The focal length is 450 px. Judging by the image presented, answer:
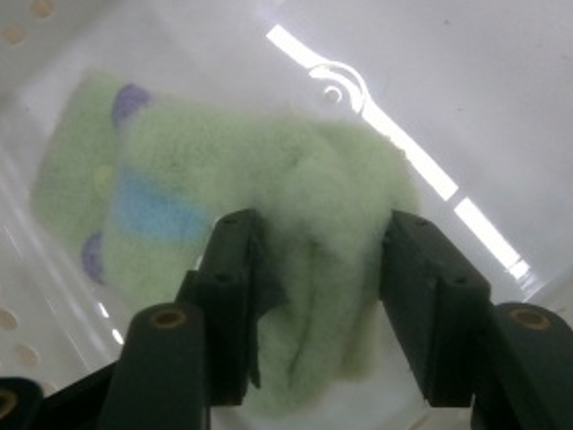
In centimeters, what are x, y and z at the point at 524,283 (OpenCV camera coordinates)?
(7.6, 2.2, 14.2)

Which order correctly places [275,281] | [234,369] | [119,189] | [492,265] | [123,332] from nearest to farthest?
[234,369], [275,281], [119,189], [492,265], [123,332]

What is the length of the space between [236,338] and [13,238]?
0.153 metres

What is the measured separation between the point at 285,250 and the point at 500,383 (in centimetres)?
4.5

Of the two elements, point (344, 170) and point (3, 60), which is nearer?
point (344, 170)

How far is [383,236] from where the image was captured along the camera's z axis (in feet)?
0.307

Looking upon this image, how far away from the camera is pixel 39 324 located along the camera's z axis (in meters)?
0.165

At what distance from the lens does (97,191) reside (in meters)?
0.132

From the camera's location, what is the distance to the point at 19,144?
0.613 feet

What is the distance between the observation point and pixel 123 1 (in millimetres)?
189

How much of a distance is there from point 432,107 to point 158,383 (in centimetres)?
13.6

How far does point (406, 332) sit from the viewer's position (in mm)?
84

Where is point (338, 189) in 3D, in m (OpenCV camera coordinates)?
(0.010, -0.005, 0.088)

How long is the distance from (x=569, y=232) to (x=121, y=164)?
0.454 ft

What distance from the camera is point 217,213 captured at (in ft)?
0.325

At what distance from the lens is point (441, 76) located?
15.7 centimetres

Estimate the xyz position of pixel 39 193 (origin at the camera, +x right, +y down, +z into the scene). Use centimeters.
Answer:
(-8.1, -0.7, 14.4)

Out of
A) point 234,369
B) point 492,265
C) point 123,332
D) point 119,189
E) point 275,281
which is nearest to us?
point 234,369

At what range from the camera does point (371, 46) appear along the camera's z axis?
164 millimetres

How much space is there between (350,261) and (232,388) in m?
0.033

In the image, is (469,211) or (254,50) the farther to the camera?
(254,50)

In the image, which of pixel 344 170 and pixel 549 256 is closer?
pixel 344 170

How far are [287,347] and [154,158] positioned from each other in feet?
0.197
